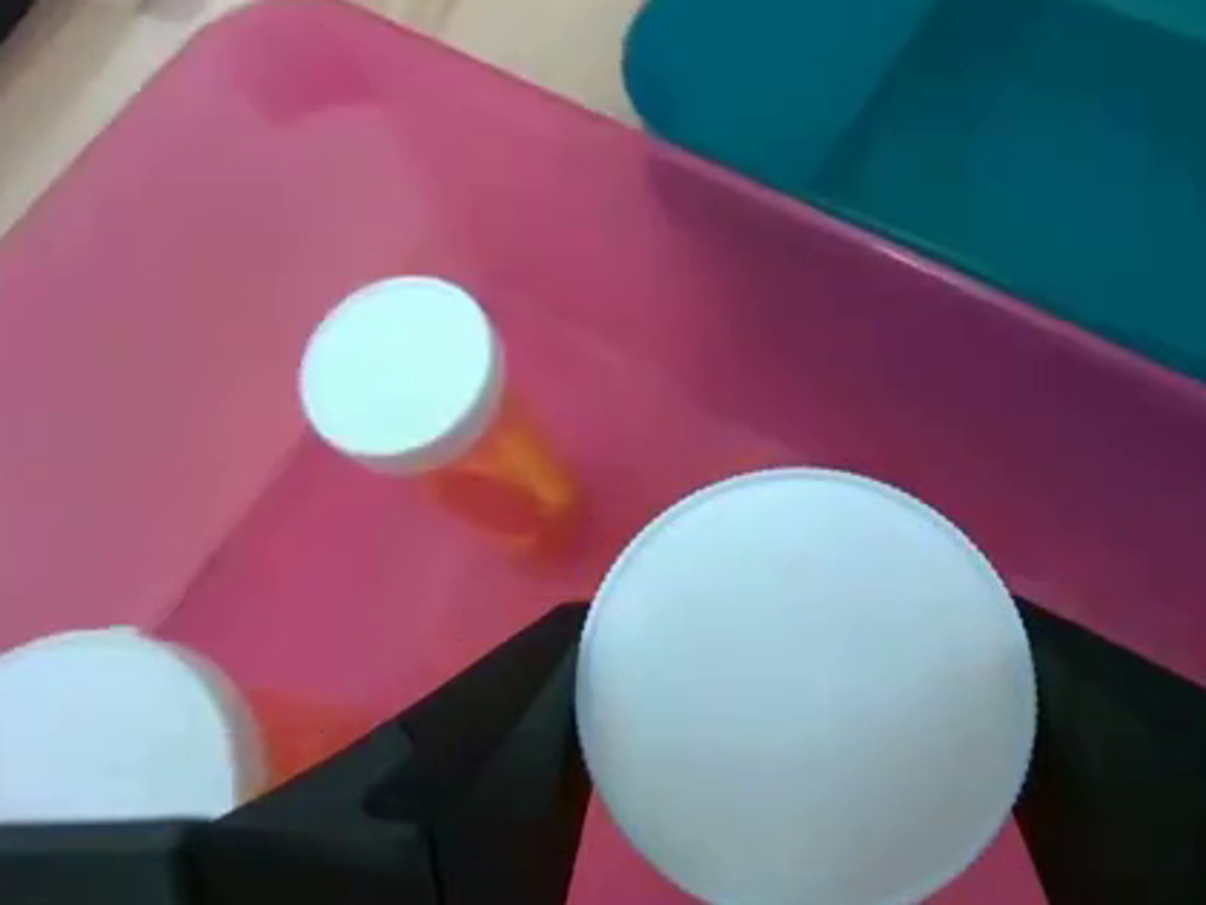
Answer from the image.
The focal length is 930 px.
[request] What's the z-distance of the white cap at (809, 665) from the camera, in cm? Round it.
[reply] 9cm from the camera.
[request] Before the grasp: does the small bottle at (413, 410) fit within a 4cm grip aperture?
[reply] yes
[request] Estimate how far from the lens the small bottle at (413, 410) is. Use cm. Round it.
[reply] 12cm or so.
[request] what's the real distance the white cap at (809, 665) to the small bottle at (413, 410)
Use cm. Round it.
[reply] I get 6cm.
